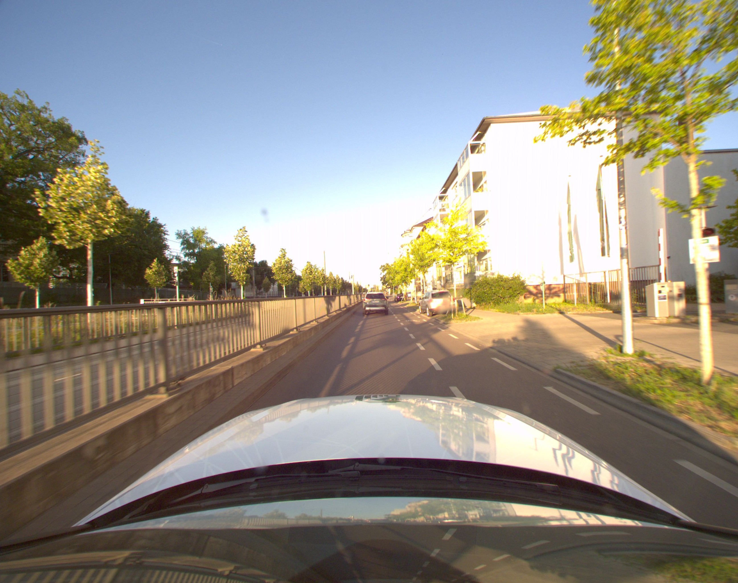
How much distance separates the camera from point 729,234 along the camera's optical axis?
646 inches

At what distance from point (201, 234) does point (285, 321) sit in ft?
282

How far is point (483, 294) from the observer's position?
19198 millimetres

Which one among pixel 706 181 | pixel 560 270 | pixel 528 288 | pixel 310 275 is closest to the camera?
pixel 706 181

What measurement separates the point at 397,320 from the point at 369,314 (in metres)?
3.68

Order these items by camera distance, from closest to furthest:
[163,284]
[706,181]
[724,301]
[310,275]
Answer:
[706,181] < [724,301] < [163,284] < [310,275]

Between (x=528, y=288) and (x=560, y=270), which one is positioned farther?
(x=560, y=270)

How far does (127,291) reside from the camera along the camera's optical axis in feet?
142

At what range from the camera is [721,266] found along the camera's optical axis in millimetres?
19079

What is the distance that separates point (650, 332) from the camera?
7588 mm

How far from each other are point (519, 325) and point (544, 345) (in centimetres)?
364

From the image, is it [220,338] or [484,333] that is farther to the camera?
[484,333]

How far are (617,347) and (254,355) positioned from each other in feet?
24.7

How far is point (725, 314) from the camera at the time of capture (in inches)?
374

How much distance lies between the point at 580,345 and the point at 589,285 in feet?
56.2

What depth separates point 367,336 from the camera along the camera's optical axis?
386 inches

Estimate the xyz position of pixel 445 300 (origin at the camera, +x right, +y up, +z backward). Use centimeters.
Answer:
(447, -65, -1722)

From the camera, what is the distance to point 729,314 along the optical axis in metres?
9.40

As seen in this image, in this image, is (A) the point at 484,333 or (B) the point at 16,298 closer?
(A) the point at 484,333

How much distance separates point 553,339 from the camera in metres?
7.65

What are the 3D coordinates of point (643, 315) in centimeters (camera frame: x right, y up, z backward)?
(967, -91, -991)

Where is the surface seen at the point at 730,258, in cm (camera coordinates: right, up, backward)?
(2456, 211, -1905)

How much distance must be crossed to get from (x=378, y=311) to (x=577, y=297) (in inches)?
485
